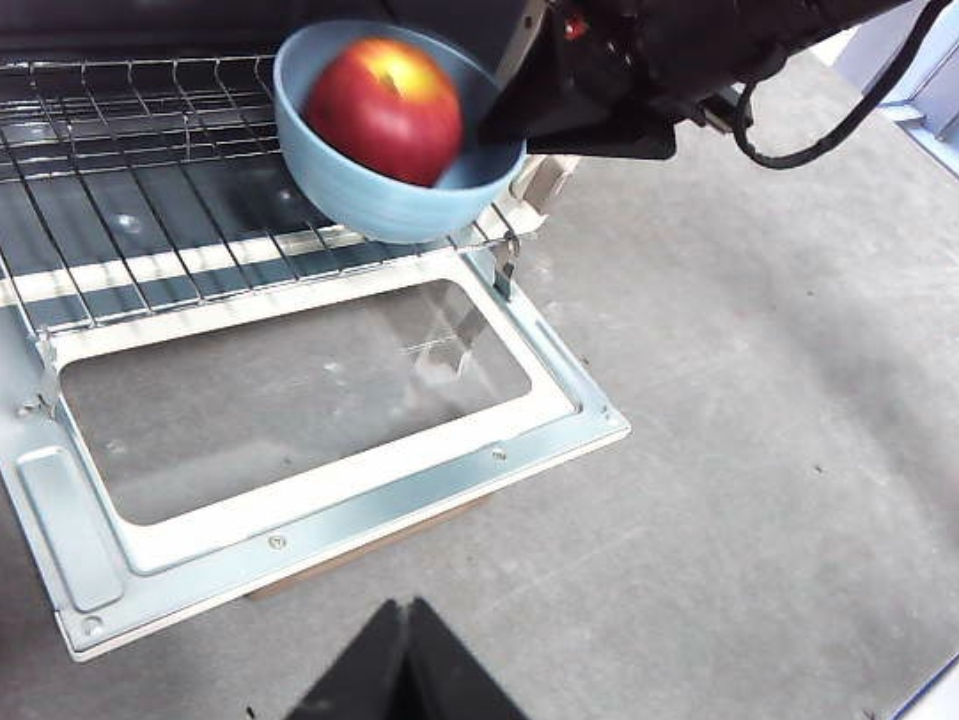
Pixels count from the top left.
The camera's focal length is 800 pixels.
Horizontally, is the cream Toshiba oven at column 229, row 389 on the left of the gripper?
Yes.
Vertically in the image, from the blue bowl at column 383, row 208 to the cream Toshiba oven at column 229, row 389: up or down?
down
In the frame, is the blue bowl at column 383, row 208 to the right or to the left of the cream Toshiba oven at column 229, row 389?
right
